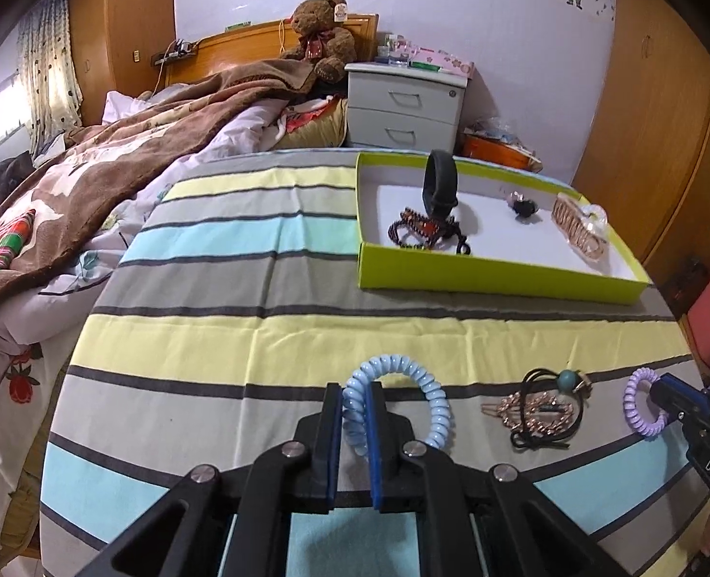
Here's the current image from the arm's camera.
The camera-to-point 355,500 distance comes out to 103 millimetres.
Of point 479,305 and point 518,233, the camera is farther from point 518,233.
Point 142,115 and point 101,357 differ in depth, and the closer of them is point 101,357.
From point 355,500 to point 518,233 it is 254 millimetres.
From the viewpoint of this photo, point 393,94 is 825 millimetres away.
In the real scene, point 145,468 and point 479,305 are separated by 221 millimetres, point to point.
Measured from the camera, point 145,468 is 99 millimetres away.
